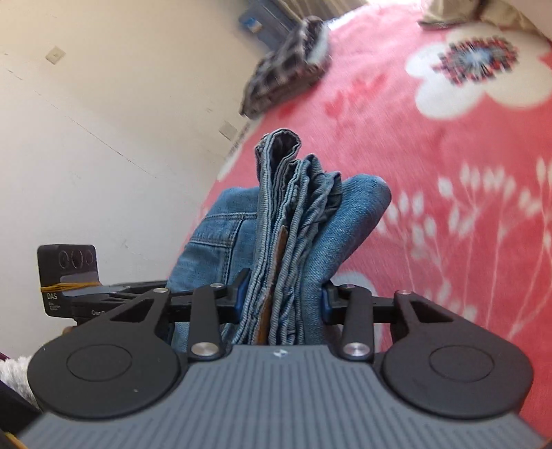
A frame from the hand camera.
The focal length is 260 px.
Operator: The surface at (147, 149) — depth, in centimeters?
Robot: 112.5 centimeters
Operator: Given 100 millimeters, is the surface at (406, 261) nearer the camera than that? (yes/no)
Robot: no
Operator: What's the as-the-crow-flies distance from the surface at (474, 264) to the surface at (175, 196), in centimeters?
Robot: 127.9 centimeters
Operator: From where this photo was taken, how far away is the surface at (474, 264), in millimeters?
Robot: 149 millimeters
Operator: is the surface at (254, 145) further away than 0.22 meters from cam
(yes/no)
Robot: yes
